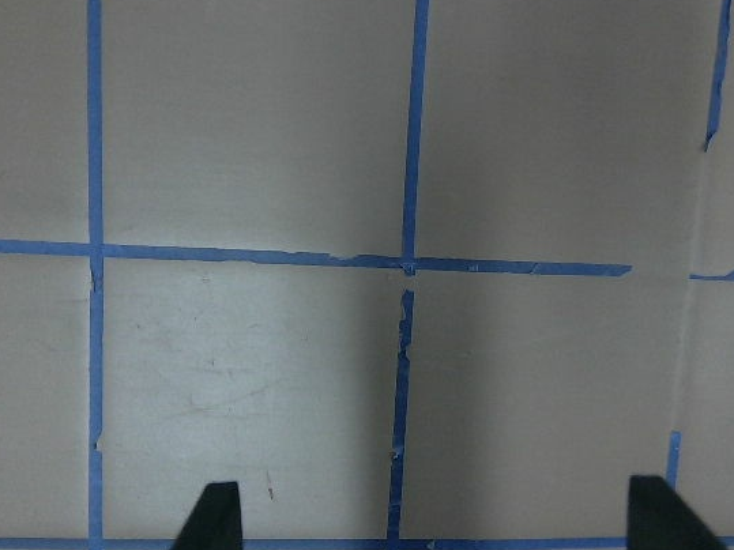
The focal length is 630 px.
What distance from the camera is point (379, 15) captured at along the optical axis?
1.559ft

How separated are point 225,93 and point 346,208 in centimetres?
12.6

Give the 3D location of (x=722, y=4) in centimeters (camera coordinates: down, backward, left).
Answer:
(-21.5, -49.2, -28.3)

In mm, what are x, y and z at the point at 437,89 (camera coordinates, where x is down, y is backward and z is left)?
(-144, -486, -55)

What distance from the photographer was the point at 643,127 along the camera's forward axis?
50.1 centimetres

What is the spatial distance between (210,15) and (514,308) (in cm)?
32.6

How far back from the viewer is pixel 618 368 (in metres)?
0.528

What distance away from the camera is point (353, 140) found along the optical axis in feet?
1.597

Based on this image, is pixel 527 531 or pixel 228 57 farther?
pixel 527 531

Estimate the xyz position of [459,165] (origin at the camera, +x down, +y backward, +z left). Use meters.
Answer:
(-0.087, -0.495, -0.073)

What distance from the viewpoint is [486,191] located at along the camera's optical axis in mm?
499

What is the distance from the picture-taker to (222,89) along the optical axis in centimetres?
47.5

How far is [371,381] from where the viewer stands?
514mm

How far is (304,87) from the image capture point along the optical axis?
479 mm

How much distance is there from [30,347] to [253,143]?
233 millimetres

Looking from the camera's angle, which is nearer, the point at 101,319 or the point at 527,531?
the point at 101,319

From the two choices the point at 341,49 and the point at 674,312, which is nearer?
the point at 341,49

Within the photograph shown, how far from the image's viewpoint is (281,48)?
474mm

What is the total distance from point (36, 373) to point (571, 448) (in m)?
0.437

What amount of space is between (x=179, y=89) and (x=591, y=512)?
0.485 meters

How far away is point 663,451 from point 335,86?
0.412m
